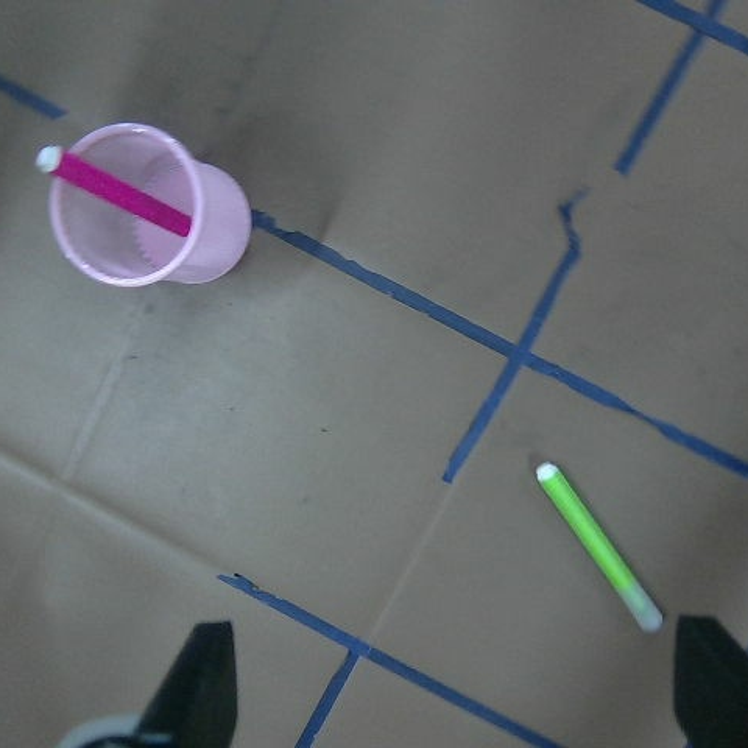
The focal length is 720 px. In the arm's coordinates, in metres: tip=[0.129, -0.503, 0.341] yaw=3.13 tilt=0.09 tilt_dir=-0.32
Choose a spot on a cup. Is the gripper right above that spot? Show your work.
Cup: at (215, 218)
Going straight down, the gripper lands at: (457, 424)
Gap right in the picture: about -0.150 m
Gap up in the picture: about 0.137 m
Picture right, in the arm's axes = (cos(yaw), sin(yaw)) = (cos(3.13), sin(3.13)) = (-1.000, 0.012)
Picture up, in the arm's axes = (-sin(yaw), cos(yaw)) = (-0.012, -1.000)
Move = gap right * picture right + gap up * picture up = -0.150 * (-1.000, 0.012) + 0.137 * (-0.012, -1.000) = (0.148, -0.139) m
New position = tip + move = (0.129, -0.503) + (0.148, -0.139) = (0.277, -0.642) m
Distance to move = sqrt(0.148^2 + (-0.139)^2) = 0.203 m
Lined up (within 0.02 m)? 0.203 >= 0.02, so no
